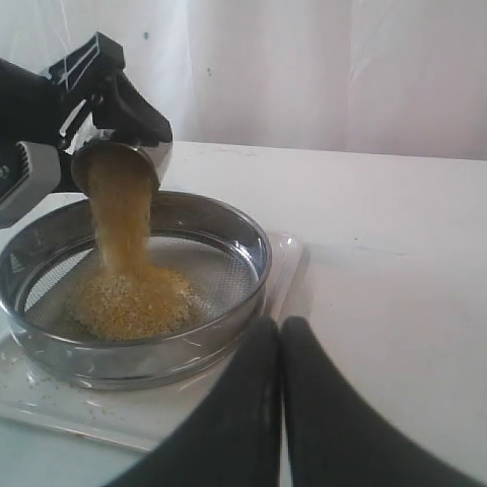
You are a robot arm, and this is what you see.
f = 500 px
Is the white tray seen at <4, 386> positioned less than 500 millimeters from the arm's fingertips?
yep
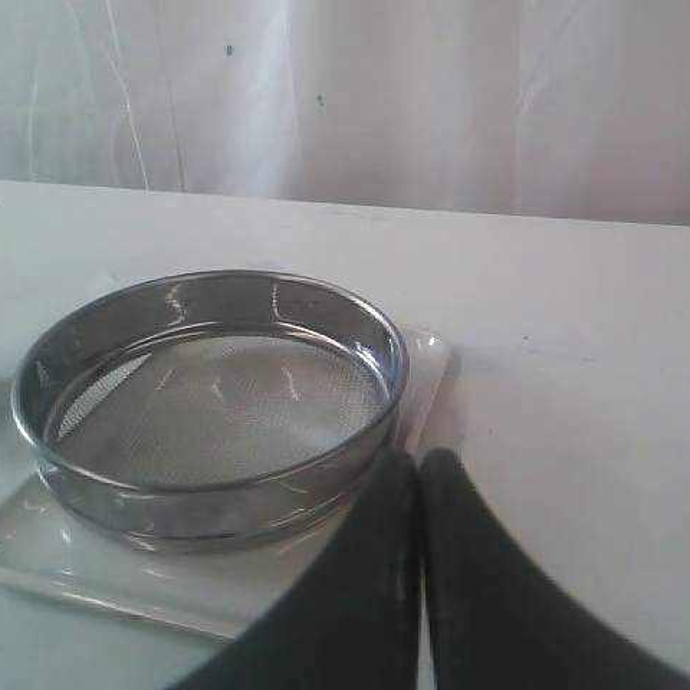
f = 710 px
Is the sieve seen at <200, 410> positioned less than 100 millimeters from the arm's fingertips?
nope
